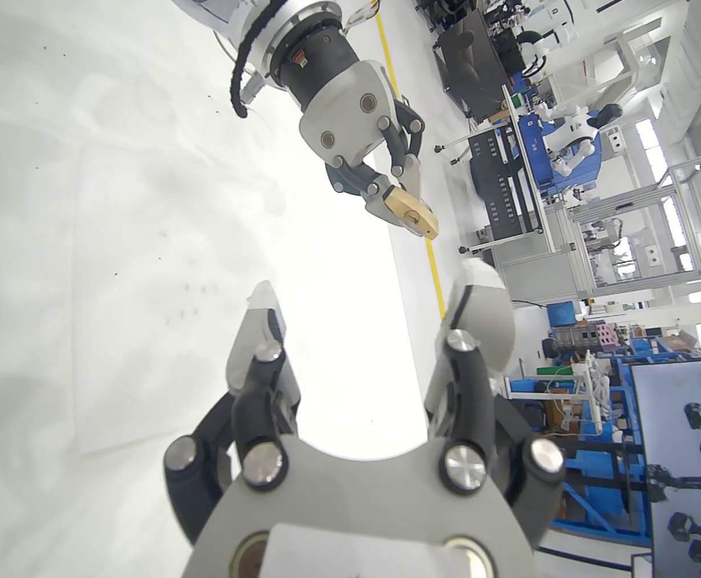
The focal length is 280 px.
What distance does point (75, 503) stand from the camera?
0.676 ft

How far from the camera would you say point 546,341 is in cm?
437.5

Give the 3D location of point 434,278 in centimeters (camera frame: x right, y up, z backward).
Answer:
(66.1, 7.5, -213.2)

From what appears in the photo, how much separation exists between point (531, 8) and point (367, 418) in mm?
5025

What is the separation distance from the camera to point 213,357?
1.011 ft

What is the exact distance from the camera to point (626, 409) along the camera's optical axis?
8.264 feet

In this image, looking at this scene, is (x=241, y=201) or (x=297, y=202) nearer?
(x=241, y=201)

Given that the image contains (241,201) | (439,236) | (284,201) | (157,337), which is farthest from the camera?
(439,236)

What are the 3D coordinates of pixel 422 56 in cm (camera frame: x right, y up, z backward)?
(87.6, 282.8, -309.7)

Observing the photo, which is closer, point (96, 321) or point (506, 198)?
point (96, 321)

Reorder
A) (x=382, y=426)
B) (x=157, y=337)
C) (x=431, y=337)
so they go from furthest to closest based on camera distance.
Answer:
(x=431, y=337)
(x=382, y=426)
(x=157, y=337)

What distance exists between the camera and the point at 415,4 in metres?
3.438

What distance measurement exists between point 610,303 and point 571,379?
3513mm

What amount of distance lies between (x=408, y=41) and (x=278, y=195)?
12.232 feet

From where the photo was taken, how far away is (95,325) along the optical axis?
24.0 cm

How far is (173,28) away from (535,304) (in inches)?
127.52

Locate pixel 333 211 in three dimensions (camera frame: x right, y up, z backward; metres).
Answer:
(-0.029, 0.138, -0.485)

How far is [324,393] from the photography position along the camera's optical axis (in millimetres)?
405

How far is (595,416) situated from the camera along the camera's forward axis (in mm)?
2056

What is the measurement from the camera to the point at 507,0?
9.781ft

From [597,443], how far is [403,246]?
5.630 feet

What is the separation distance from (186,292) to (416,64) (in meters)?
3.760

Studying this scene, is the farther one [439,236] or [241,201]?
[439,236]
